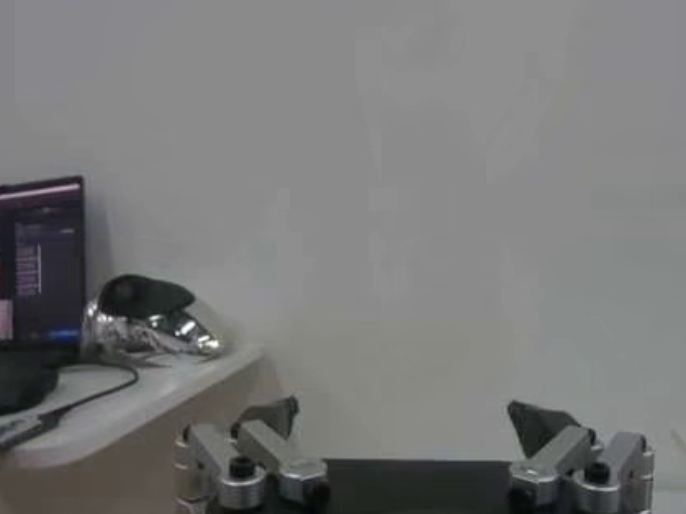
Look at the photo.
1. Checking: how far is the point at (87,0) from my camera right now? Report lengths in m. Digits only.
0.792
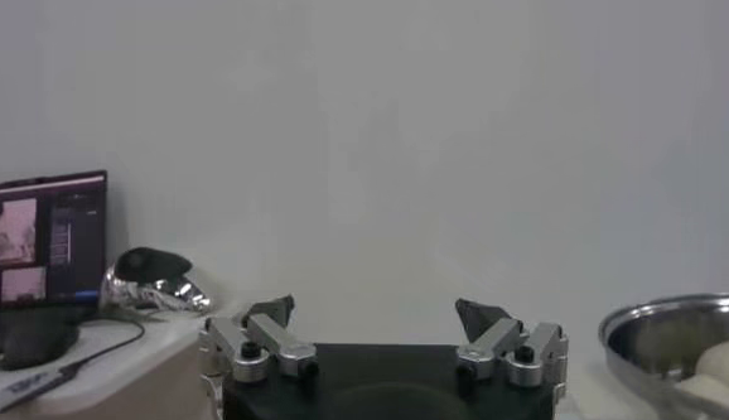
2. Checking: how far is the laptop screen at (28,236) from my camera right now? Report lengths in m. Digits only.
0.762
